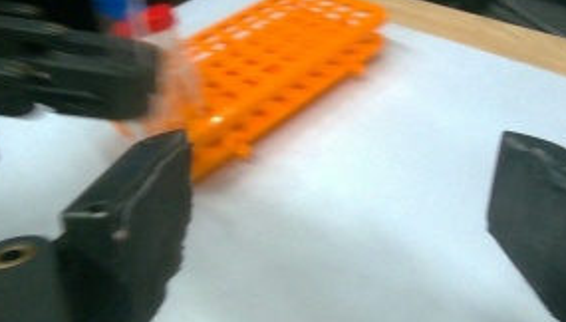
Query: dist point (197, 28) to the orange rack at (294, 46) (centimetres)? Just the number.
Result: 20.1
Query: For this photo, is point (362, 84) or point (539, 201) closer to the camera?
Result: point (539, 201)
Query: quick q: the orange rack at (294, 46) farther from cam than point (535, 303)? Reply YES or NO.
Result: YES
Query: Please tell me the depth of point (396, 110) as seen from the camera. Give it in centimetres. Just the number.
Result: 35.4
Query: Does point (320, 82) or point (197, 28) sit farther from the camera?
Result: point (197, 28)
